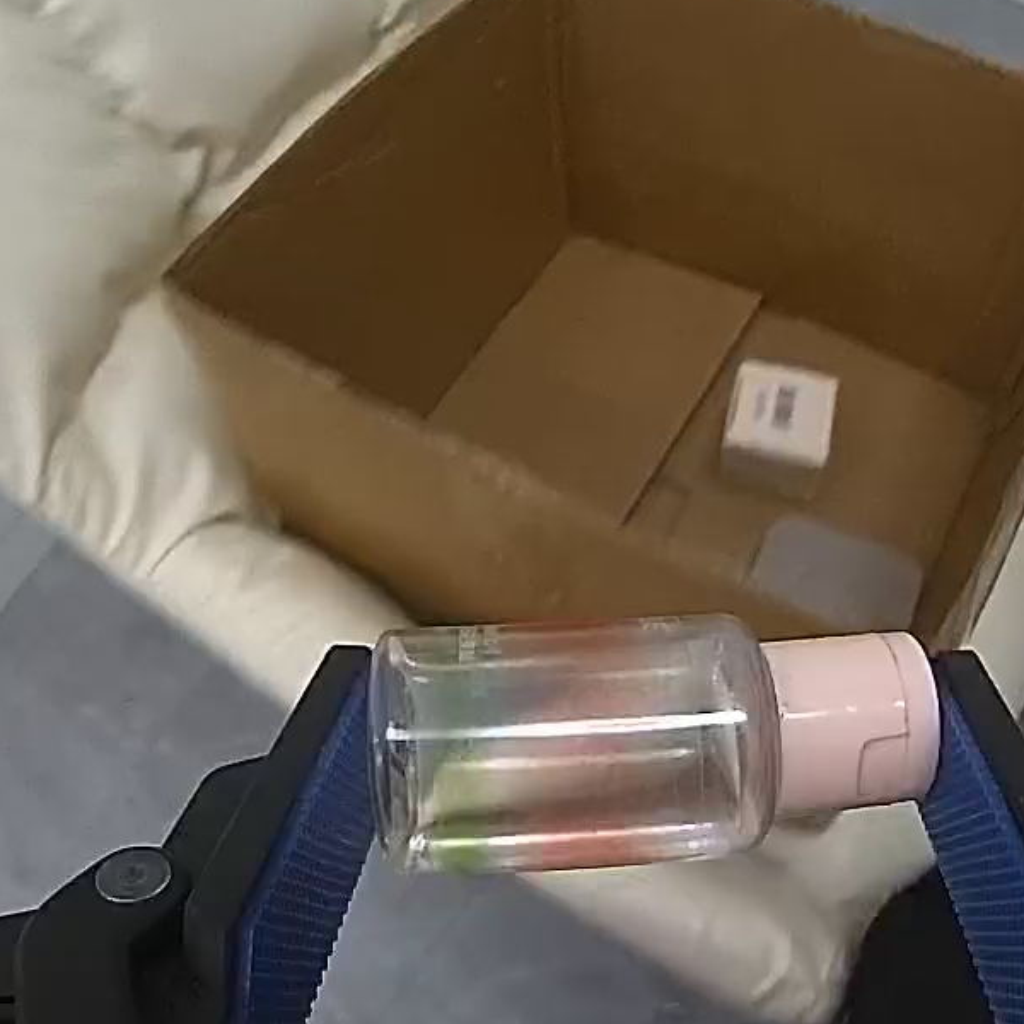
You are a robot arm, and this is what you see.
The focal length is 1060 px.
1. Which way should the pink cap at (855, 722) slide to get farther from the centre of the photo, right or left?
Right.
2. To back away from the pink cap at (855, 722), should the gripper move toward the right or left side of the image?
Left.
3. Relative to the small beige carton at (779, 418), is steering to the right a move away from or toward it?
Toward.
